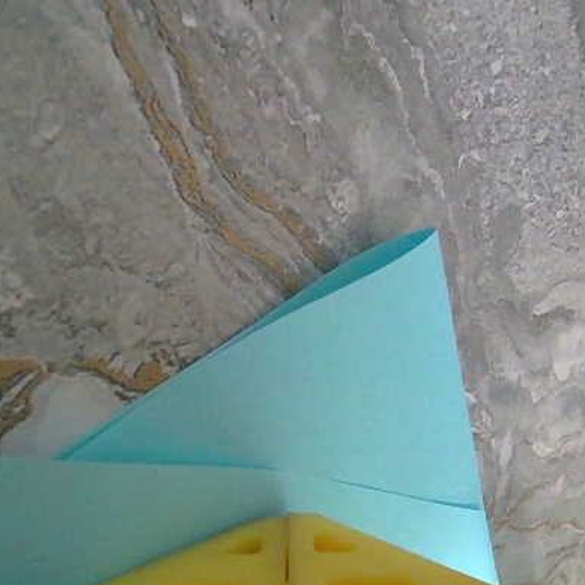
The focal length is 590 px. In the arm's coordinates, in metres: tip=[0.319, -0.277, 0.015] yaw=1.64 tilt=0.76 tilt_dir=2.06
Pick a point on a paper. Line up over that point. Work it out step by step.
Paper: at (74, 524)
Going straight down, the gripper lands at: (275, 543)
Offset right in the image ≈ -0.032 m
Offset up in the image ≈ 0.014 m
Image right, in the arm's axes = (cos(yaw), sin(yaw)) = (cos(1.64), sin(1.64)) = (-0.069, 0.998)
Image up, in the arm's axes = (-sin(yaw), cos(yaw)) = (-0.998, -0.069)
Move = offset right × image right + offset up × image up = -0.032 × (-0.069, 0.998) + 0.014 × (-0.998, -0.069) = (-0.012, -0.033) m
New position = tip + move = (0.319, -0.277) + (-0.012, -0.033) = (0.307, -0.310) m
Length of the move = √((-0.012)² + (-0.033)²) = 0.035 m
Lined up before moving (within 0.02 m)? 0.035 ≥ 0.02, so no
